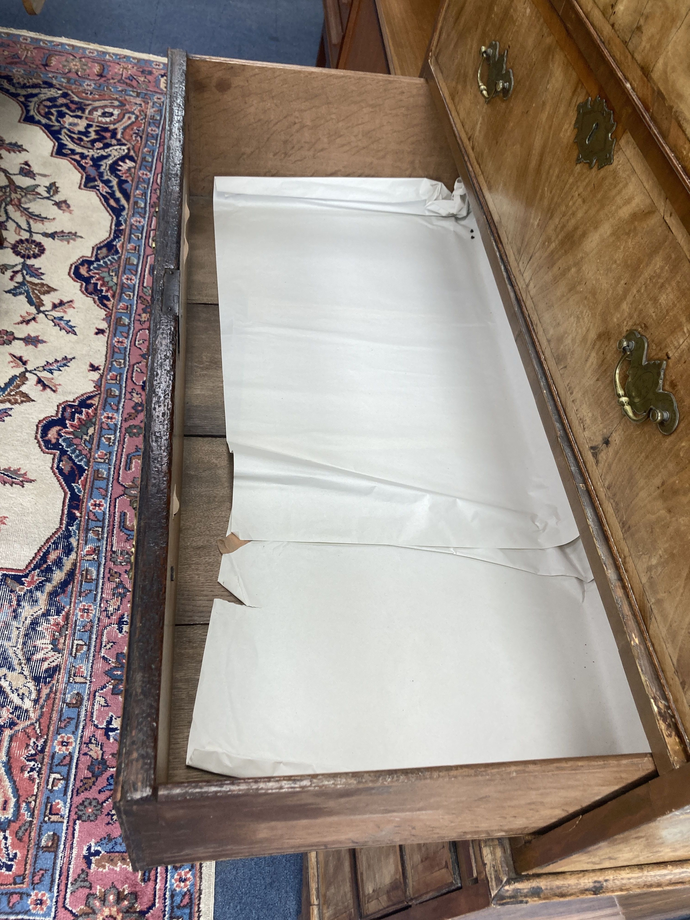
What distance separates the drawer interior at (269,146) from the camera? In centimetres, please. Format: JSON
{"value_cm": 123.0}

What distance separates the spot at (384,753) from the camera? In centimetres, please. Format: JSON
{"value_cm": 84.0}

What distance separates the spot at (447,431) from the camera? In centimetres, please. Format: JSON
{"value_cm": 106.1}

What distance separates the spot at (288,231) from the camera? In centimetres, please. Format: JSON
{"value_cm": 123.7}

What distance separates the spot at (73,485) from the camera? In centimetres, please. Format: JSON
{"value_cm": 139.9}

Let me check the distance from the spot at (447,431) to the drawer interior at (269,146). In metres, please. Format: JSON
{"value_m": 0.469}

